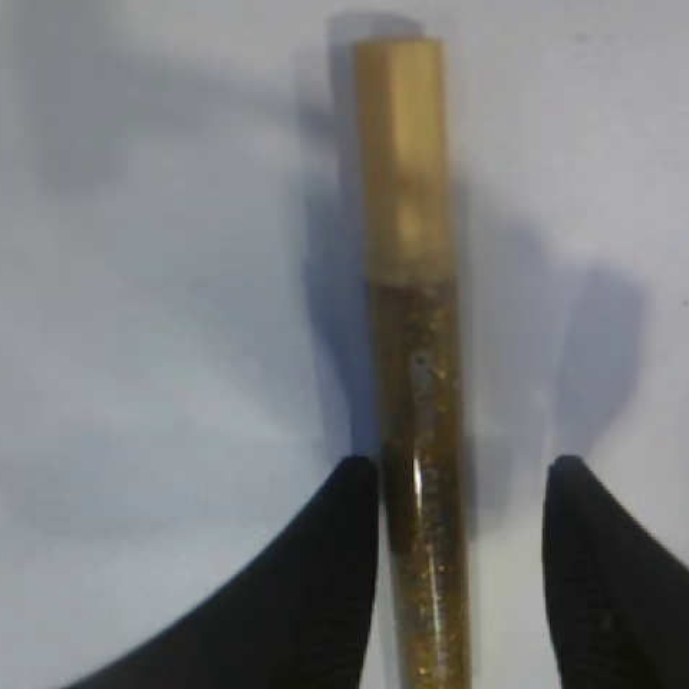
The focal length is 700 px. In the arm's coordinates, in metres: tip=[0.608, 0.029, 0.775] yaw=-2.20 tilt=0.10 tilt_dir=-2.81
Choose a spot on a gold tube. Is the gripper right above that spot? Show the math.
Gold tube: at (399, 72)
Going straight down, the gripper lands at: (463, 506)
Error right in the image ≈ -0.010 m
Error up in the image ≈ 0.070 m
Image right, in the arm's axes = (cos(yaw), sin(yaw)) = (cos(-2.20), sin(-2.20)) = (-0.589, -0.808)
Image up, in the arm's axes = (-sin(yaw), cos(yaw)) = (0.808, -0.589)
Move = error right × image right + error up × image up = -0.010 × (-0.589, -0.808) + 0.070 × (0.808, -0.589) = (0.062, -0.033) m
New position = tip + move = (0.608, 0.029) + (0.062, -0.033) = (0.670, -0.004) m
Length of the move = √(0.062² + (-0.033)²) = 0.070 m
Lined up (within 0.02 m)? 0.070 ≥ 0.02, so no
